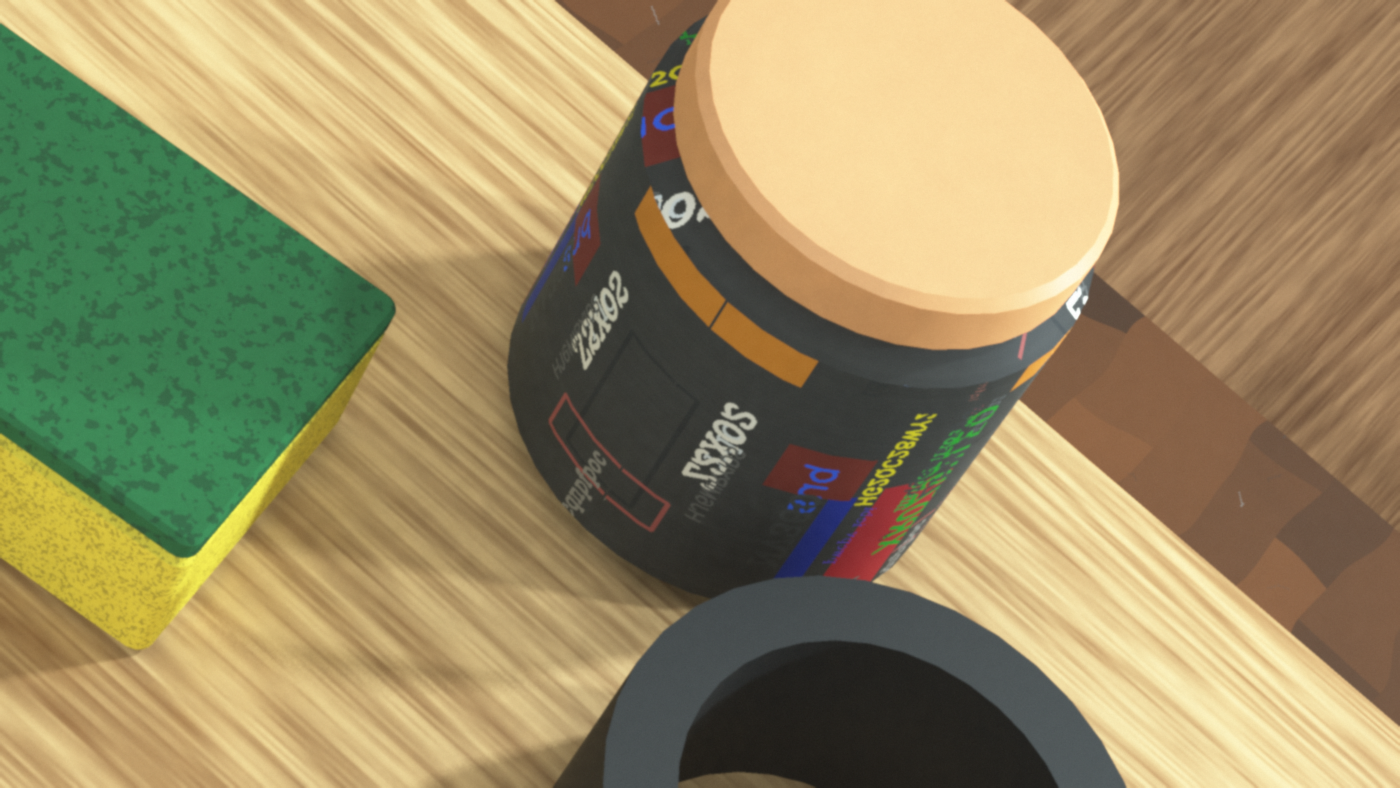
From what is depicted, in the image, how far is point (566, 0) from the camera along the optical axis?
143.9 cm

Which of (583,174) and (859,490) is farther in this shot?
(583,174)

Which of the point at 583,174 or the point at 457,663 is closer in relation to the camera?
the point at 457,663

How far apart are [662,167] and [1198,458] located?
671 mm

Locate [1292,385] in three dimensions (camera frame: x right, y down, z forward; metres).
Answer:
(0.376, -0.005, 2.763)

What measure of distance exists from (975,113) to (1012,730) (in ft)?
0.366

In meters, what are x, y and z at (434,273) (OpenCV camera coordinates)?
(-0.052, -0.024, 0.855)

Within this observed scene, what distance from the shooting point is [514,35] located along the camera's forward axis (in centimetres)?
89.9

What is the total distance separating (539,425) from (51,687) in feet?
0.363

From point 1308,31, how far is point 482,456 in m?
2.188

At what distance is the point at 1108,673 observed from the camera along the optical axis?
0.859 metres

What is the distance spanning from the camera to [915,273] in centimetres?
76.1

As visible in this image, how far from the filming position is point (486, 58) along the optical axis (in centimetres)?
89.2

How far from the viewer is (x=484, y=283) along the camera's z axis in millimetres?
858

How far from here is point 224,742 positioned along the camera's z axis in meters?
0.776

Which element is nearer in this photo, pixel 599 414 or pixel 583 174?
pixel 599 414

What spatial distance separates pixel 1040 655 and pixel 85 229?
208 mm

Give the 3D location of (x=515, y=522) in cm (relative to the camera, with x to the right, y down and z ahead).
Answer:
(-3.5, 2.4, 82.8)

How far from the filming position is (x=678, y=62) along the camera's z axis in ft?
2.601

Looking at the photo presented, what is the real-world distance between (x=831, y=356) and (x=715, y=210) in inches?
1.29

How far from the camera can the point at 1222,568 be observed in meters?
1.401
